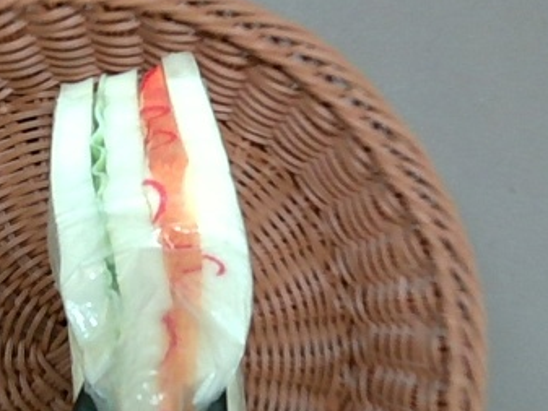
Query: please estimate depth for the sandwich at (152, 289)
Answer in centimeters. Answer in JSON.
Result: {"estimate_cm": 14.3}
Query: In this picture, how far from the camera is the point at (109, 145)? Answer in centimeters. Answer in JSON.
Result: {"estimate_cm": 15.7}
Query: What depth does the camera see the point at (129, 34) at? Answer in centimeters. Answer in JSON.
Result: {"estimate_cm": 22.6}
